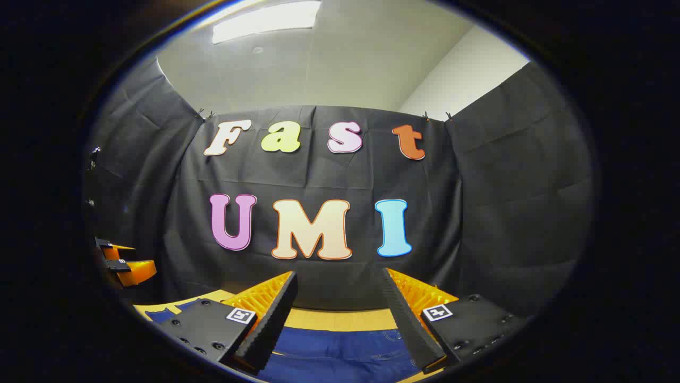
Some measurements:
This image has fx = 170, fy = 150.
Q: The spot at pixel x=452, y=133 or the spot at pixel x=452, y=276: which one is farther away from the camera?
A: It's the spot at pixel x=452, y=133.
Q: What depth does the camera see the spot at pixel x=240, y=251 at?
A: Its depth is about 67.7 cm.
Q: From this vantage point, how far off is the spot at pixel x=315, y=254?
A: Roughly 71.2 cm.
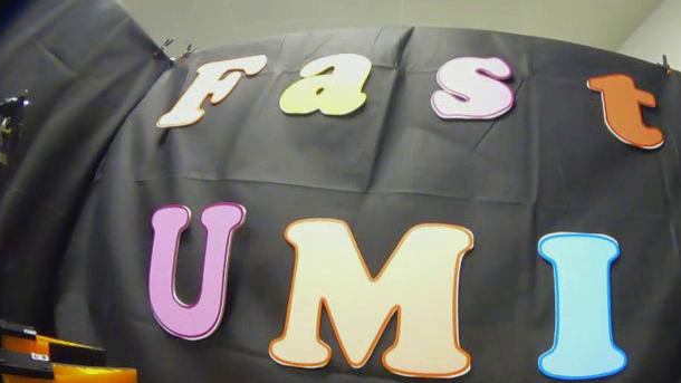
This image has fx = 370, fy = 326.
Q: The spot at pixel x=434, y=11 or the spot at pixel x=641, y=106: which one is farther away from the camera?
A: It's the spot at pixel x=434, y=11.
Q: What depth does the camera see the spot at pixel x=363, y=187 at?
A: Its depth is about 72.7 cm.
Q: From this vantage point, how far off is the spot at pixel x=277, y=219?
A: Roughly 72.9 cm.
